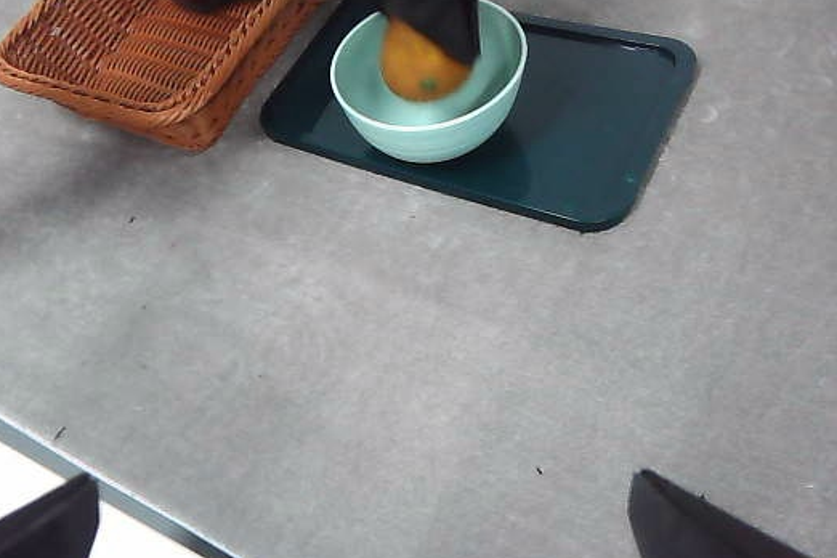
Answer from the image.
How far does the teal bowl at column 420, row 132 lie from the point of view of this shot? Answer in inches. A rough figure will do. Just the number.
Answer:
16
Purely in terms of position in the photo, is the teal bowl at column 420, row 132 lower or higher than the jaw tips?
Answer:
higher
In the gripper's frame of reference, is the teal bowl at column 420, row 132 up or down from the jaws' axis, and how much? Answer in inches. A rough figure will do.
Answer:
up: 1
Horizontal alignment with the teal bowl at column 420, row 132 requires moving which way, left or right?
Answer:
right
